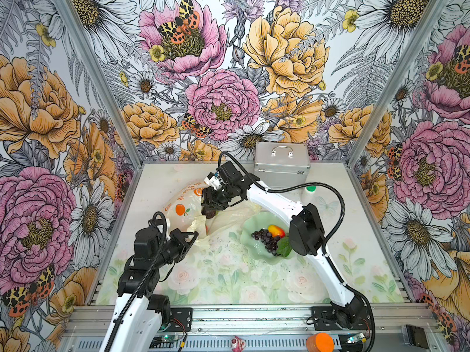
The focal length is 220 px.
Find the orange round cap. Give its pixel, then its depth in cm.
(316, 342), 62.7 cm
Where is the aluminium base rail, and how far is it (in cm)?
(214, 327), 74.2 cm
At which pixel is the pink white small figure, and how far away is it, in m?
(238, 344), 0.667 m
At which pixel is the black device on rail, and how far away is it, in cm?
(413, 335), 70.5 cm
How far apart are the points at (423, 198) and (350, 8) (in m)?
0.72
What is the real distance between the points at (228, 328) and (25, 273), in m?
0.61
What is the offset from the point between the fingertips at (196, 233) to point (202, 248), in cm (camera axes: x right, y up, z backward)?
2.4, -4.5, 2.0
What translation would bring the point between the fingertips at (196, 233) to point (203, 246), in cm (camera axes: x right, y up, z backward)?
2.9, -3.8, 2.9
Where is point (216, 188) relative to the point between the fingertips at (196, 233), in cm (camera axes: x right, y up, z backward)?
6.1, 15.3, -8.0
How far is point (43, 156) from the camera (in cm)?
66.0
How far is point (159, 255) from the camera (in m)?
0.63
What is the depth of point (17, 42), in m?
0.58
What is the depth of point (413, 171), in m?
0.85
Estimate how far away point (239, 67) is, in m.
0.91
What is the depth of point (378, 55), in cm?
87.5
